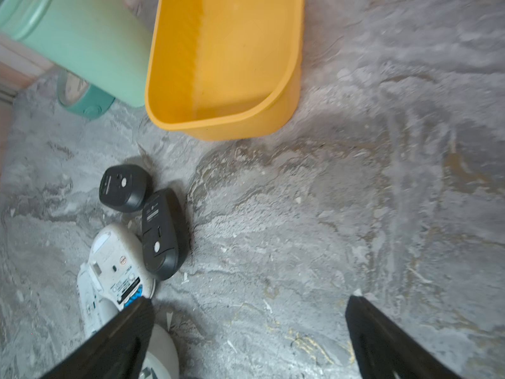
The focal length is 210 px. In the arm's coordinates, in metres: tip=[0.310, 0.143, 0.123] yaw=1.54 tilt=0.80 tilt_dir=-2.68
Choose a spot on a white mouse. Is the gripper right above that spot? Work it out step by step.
White mouse: at (115, 261)
Spot straight below the gripper: (305, 272)
Error right in the image ≈ -0.222 m
Error up in the image ≈ -0.001 m
Image right, in the arm's axes = (cos(yaw), sin(yaw)) = (cos(1.54), sin(1.54)) = (0.031, 1.000)
Image up, in the arm's axes = (-sin(yaw), cos(yaw)) = (-1.000, 0.031)
Move = error right × image right + error up × image up = -0.222 × (0.031, 1.000) + (-0.001) × (-1.000, 0.031) = (-0.006, -0.222) m
New position = tip + move = (0.310, 0.143) + (-0.006, -0.222) = (0.304, -0.079) m
Distance to move = √((-0.006)² + (-0.222)²) = 0.222 m
Lined up (within 0.02 m)? 0.222 ≥ 0.02, so no
